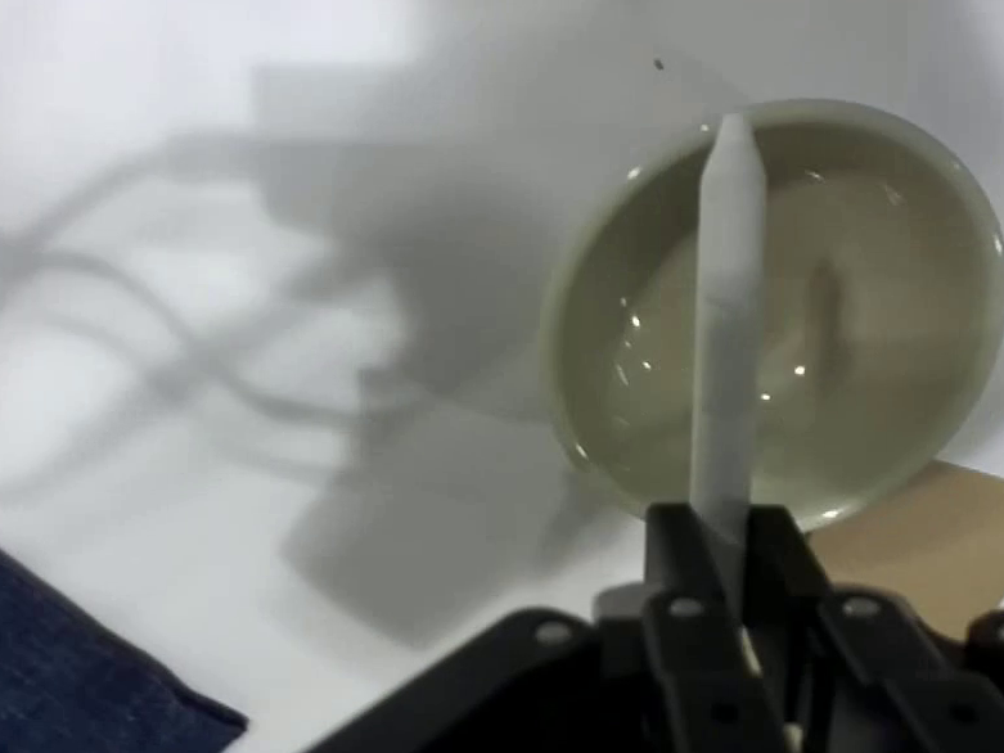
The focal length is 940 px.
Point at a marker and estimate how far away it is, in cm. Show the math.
Pixel: (729, 336)
Endpoints: (694, 355), (759, 358)
Size in the image = √((759 − 694)² + (358 − 355)²) = 65 px
Physical size ≈ 1.1 cm
Depth = focal length × physical size ÷ size in the image = 940 × 1.1 ÷ 65 = 15.9 cm
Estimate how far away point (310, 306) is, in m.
0.310
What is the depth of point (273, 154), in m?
0.287
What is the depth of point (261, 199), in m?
0.293
